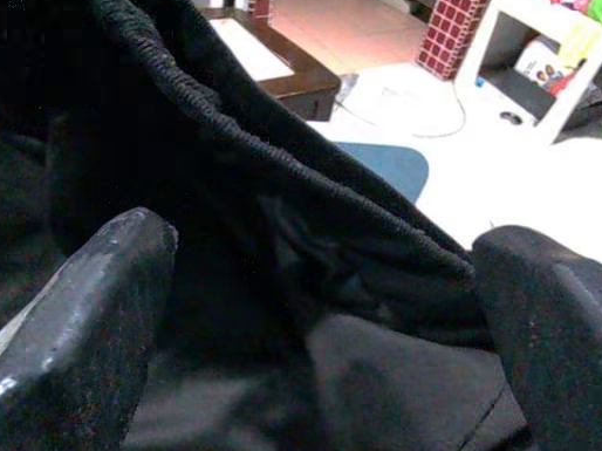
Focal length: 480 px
Operator: distance from the surface at <279, 378> to the surface at <417, 403>?
Robot: Measured point to point, the surface at <279, 378> and the surface at <417, 403> are 45 millimetres apart.
Operator: Could you check if the surface at <363, 394> is closer to the camera than 86 millimetres? Yes or no?
Robot: No.
Operator: What's the depth of the surface at <279, 378> in this frame?
Robot: In this image, the depth of the surface at <279, 378> is roughly 157 millimetres.
Operator: Need to know how much deeper the surface at <382, 154> is than the surface at <417, 403>.
Robot: The difference in camera distance, the surface at <382, 154> minus the surface at <417, 403>, is 260 millimetres.
Operator: The surface at <395, 323> vs the surface at <580, 346>, which is nearer the lens?
Robot: Between the surface at <580, 346> and the surface at <395, 323>, the nearer to the camera turns out to be the surface at <580, 346>.
Operator: How far is the surface at <457, 53> from me, looking through this camera?
Robot: From the viewpoint of this photo, the surface at <457, 53> is 1609 millimetres away.
Operator: what's the real distance the surface at <382, 154> to the surface at <457, 53>
Robot: The segment joining the surface at <382, 154> and the surface at <457, 53> has a length of 1390 millimetres.
